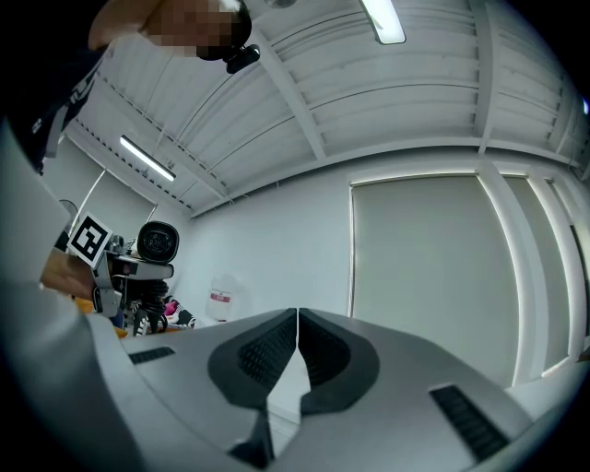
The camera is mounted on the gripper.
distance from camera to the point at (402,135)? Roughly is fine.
It's 113 cm away.

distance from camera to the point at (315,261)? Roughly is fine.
It's 116 cm away.

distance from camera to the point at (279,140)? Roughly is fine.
It's 149 cm away.

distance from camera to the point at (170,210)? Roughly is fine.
It's 278 cm away.

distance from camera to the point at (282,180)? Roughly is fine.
It's 197 cm away.

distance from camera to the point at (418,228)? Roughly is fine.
It's 102 cm away.

